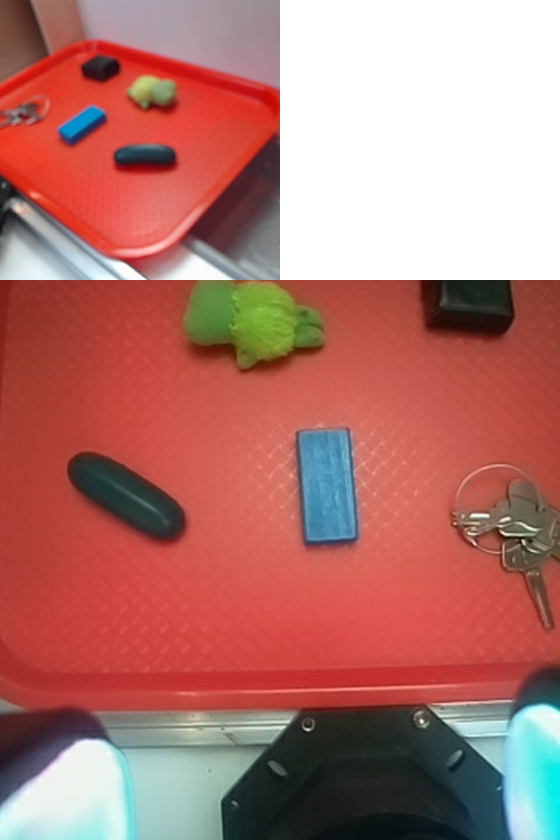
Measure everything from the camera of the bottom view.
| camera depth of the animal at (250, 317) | 0.281 meters |
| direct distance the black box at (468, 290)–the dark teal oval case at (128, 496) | 0.219 meters |
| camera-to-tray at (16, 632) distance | 0.302 meters |
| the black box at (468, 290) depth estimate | 0.280 meters |
